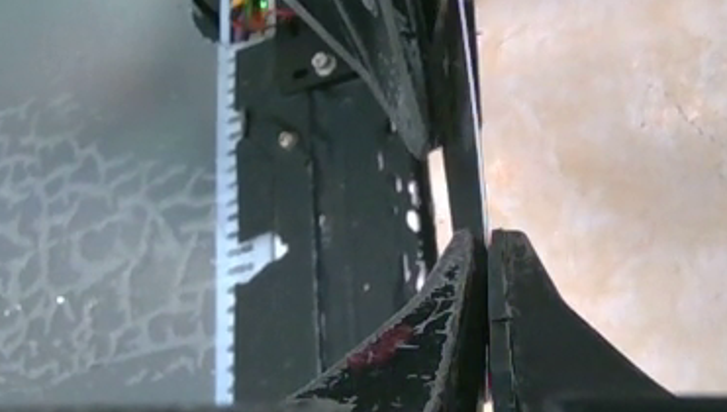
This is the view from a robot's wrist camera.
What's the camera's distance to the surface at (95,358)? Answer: 53 centimeters
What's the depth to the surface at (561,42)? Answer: 45 centimeters
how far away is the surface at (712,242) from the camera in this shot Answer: 37 centimeters
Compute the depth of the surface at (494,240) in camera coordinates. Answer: 14 centimeters
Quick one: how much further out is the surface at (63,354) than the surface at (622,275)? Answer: 15 centimeters
